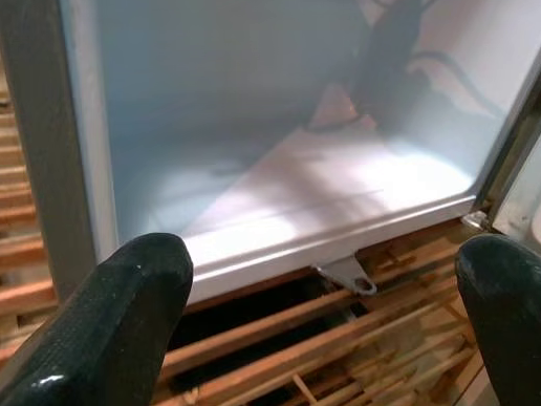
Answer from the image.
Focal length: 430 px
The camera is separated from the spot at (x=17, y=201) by 0.357 meters.
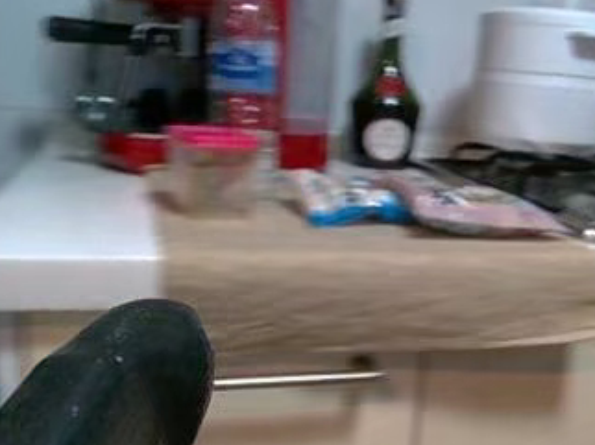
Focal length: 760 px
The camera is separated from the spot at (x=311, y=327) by 0.523 meters.
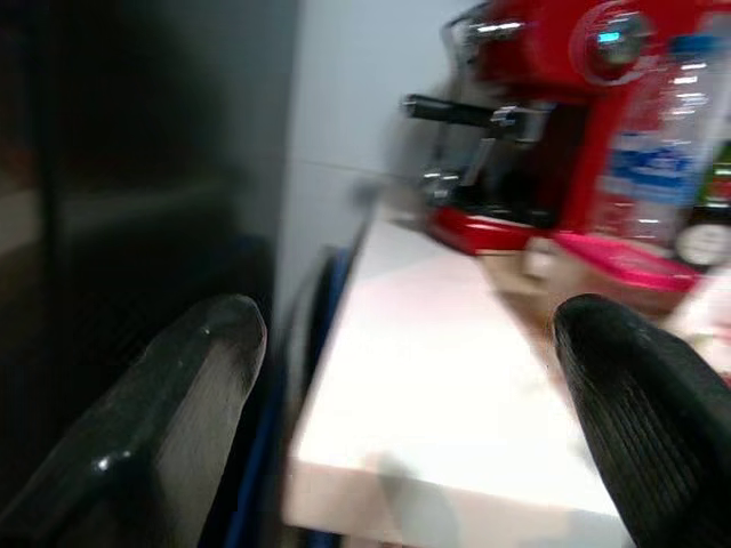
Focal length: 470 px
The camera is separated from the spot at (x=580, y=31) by 0.429 meters.
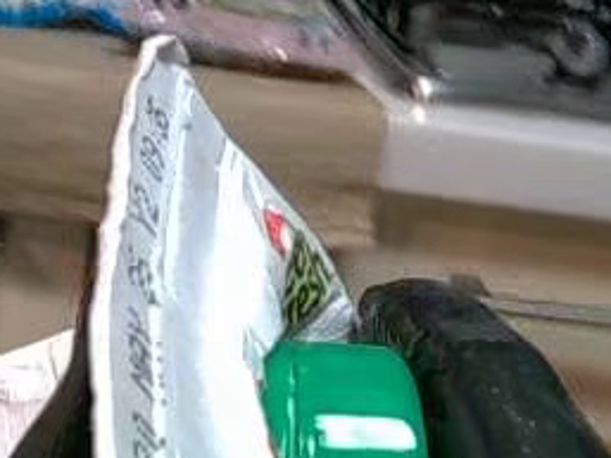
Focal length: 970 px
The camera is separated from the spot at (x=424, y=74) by 0.522 meters.
